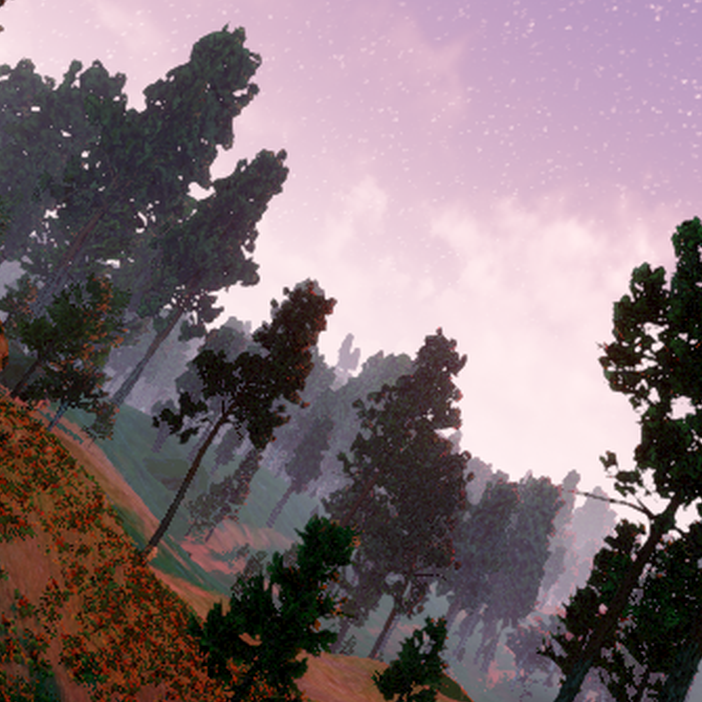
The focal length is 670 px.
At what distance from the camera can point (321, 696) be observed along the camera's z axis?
3858 cm

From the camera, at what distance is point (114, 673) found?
22.0m

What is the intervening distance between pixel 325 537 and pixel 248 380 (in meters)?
37.9

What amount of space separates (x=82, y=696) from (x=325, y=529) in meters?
7.98

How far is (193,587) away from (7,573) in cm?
2649

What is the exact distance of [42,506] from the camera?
2288cm

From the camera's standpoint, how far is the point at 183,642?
1081 inches

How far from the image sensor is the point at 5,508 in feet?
67.5

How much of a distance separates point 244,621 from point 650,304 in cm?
2211

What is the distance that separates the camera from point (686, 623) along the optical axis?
1530 inches

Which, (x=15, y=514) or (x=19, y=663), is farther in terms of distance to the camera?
(x=15, y=514)

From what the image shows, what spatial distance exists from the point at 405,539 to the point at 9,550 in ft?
204

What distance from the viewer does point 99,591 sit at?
23.3m

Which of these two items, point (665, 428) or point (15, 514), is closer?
point (15, 514)

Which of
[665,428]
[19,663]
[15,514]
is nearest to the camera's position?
[19,663]

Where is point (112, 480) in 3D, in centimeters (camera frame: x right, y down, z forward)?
(-2188, 1231, 6663)

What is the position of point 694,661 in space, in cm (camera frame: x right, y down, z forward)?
(1435, 1287, 2625)

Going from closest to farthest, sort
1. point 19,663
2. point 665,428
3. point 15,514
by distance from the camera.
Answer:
point 19,663, point 15,514, point 665,428

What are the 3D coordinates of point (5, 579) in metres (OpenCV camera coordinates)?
(-8.70, 5.90, 18.53)

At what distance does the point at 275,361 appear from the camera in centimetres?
5541

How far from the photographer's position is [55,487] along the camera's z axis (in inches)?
945

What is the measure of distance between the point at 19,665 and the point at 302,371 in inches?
1507
